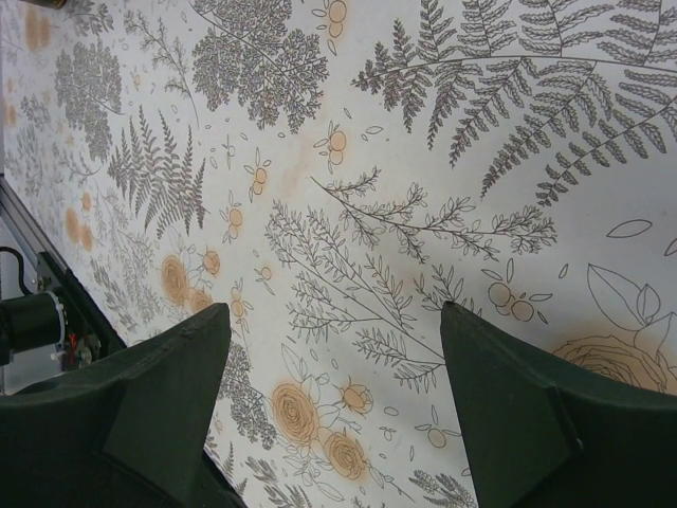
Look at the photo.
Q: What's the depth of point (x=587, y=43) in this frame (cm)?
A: Around 13 cm
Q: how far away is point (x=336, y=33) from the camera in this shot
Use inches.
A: Around 8 in
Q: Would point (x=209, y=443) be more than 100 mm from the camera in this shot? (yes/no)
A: Yes
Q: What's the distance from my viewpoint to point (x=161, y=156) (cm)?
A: Around 31 cm
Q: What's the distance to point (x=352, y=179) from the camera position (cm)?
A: Around 20 cm
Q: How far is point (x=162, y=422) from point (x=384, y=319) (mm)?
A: Around 126 mm
